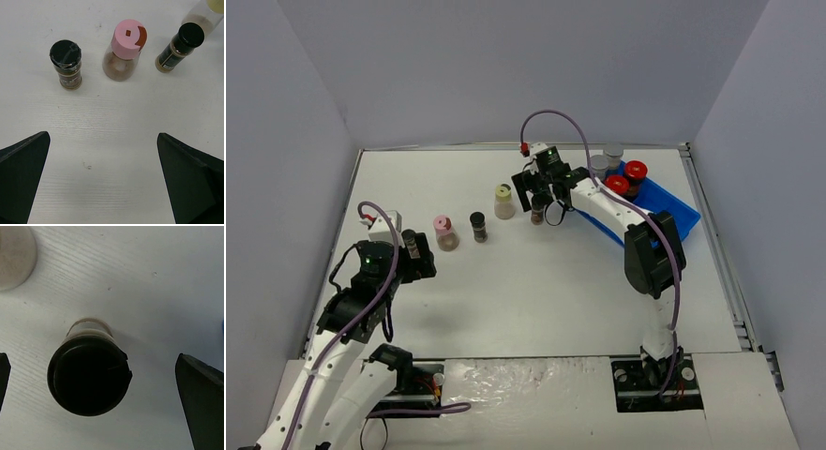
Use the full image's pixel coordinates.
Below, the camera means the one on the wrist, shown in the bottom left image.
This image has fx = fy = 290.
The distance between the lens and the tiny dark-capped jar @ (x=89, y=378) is 0.140 meters.
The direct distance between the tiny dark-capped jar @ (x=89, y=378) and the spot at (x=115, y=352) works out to 0.018 meters.
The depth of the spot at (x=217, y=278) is 0.241 meters.
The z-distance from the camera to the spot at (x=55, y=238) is 0.226 meters.
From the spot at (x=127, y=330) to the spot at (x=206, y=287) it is 0.074 meters.
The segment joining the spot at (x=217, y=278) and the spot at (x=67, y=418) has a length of 0.173 meters.
